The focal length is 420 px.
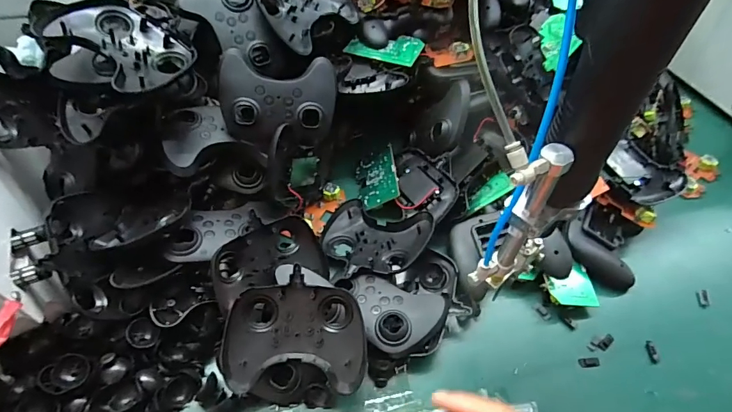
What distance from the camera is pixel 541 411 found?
14.77 inches

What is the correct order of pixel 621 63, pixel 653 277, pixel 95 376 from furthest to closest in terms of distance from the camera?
pixel 653 277 → pixel 95 376 → pixel 621 63

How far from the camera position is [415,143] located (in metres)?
0.547

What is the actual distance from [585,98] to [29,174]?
1.683 ft

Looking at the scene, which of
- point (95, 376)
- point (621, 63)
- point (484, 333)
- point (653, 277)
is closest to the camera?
point (621, 63)

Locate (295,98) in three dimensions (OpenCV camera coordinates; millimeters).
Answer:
(-74, -112, 439)

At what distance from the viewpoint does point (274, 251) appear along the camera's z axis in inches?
16.86

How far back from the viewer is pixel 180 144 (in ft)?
1.420

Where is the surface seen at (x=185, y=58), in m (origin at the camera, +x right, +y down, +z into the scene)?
(-0.178, -0.145, 0.411)

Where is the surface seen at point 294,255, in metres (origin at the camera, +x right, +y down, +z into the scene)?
(-0.076, 0.052, 0.443)

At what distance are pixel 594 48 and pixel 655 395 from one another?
1.204ft

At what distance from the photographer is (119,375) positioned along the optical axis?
0.366 metres

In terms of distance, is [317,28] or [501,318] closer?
[501,318]

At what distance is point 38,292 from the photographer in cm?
35.0

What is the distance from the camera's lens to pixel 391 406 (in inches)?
14.88

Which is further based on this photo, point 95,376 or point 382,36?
point 382,36

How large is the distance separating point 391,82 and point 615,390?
1.295ft

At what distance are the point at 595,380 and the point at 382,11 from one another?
0.475m

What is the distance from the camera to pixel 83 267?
1.235 ft

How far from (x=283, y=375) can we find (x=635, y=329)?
1.177ft

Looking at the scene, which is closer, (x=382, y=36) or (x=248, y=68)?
(x=248, y=68)

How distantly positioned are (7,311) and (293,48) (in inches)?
13.93

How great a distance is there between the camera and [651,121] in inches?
21.70
